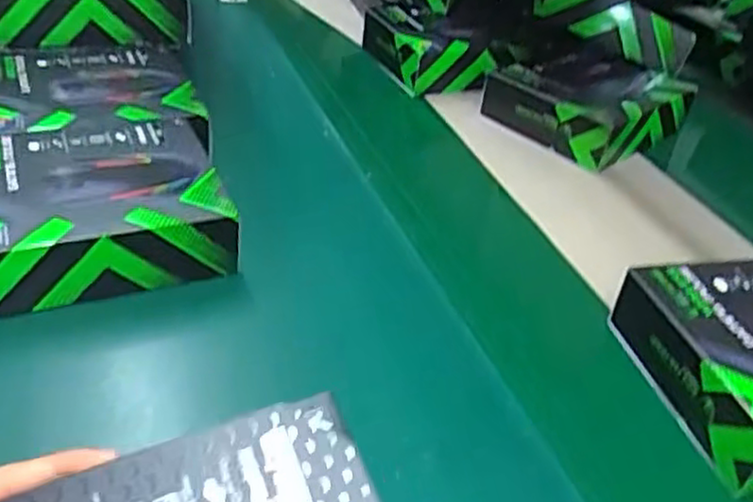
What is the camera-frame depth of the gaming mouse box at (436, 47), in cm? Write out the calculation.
Edge pixels: (363, 22), (496, 66)
Real size across the view ≈ 17.2 cm
Size in pixels = √((496 - 363)² + (66 - 22)²) = 140 px
Focal length ≈ 720 px
Distance from the camera = focal length · real size / size in pixels = 720 · 17.2 / 140 = 88.5 cm
